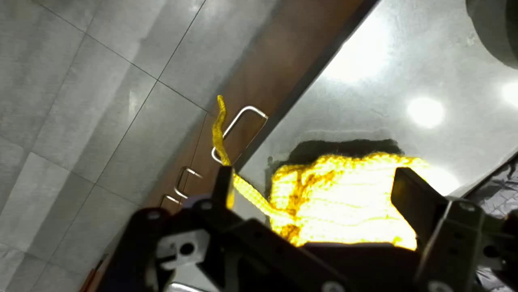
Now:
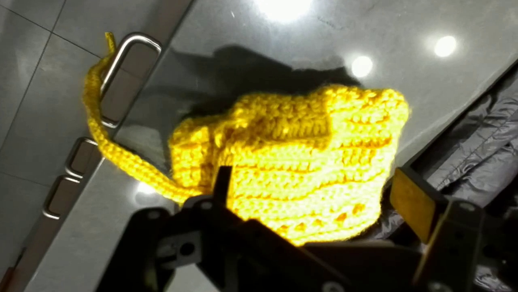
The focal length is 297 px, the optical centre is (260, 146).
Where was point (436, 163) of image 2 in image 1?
hidden
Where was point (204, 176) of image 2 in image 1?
[290, 202]
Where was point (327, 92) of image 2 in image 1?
[375, 157]
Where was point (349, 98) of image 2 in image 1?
[390, 161]
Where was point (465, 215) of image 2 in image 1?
on the gripper
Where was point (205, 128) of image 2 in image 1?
[295, 172]
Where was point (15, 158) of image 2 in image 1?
[113, 176]
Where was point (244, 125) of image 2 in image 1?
[321, 173]
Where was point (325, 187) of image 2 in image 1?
[372, 220]
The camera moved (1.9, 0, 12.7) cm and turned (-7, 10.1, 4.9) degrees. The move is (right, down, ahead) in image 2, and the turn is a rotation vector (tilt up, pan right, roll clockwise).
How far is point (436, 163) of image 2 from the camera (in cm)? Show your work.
In image 1: hidden, so can't triangulate
Depth by eye ~ 28.4 cm
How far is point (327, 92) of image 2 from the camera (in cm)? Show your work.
In image 1: (375, 157)
Lens distortion: small
Corrected for the turn = (375, 157) rotated by (7, -10.1, -4.9) degrees = (317, 114)
Parallax in y = 114 - 92 = 22 px
Pixels from centre = 114 - 146 = -32 px
Depth = (focal length * move down - pixels from centre * move ahead) / parallax = (297 * 0 - (-32) * 12.7) / 22 = (0 - (-406.4)) / 22 = 406.4 / 22 = 18.5 cm
